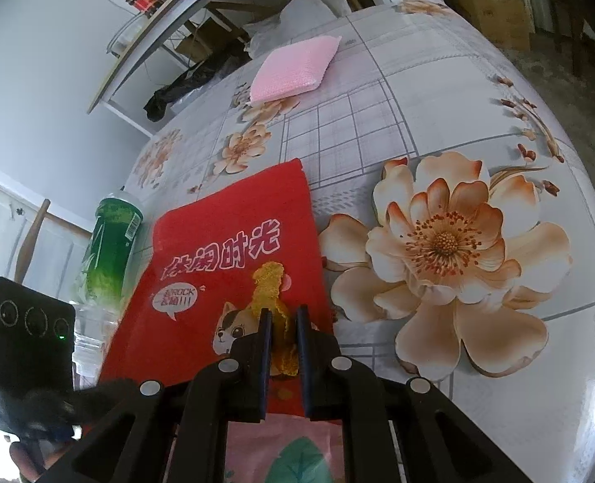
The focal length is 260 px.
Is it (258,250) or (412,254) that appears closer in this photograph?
(412,254)

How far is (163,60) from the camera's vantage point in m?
1.179

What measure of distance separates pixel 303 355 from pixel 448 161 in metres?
0.121

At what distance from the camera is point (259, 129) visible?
0.238 metres

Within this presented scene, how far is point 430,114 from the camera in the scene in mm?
134

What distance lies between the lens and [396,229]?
0.121 meters

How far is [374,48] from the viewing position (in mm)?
198

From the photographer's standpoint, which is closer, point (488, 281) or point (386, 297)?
point (488, 281)

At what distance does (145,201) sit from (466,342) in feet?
1.354

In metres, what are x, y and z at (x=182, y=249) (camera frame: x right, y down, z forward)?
(-0.085, 0.006, 0.175)

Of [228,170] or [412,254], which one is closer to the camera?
[412,254]

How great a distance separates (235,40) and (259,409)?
131.7 centimetres

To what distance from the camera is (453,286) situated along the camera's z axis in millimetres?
94

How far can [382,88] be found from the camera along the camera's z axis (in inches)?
6.61

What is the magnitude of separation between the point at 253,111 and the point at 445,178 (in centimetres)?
22.7

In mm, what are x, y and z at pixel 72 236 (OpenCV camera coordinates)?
(-1440, -55, 1174)

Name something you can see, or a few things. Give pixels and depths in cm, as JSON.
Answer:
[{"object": "pink sponge", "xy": [293, 71], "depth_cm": 20.7}, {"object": "green plastic bottle", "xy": [112, 246], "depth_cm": 26.3}, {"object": "red snack bag", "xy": [218, 279], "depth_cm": 15.0}, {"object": "orange peel scrap", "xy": [272, 295], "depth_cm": 12.7}]

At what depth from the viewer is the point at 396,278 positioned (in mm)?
112
